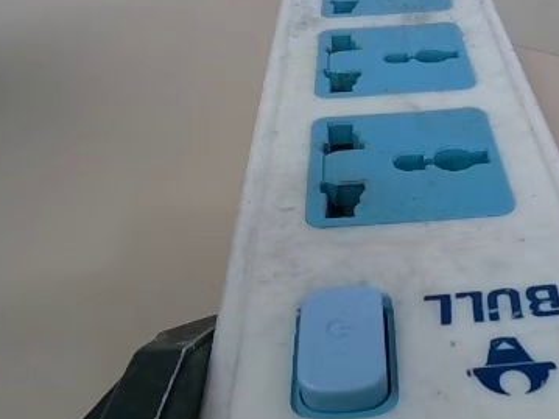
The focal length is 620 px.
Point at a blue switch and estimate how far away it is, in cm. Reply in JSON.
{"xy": [341, 357], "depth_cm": 7.0}
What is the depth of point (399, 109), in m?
0.115
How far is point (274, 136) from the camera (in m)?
0.113
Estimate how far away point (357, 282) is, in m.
0.082
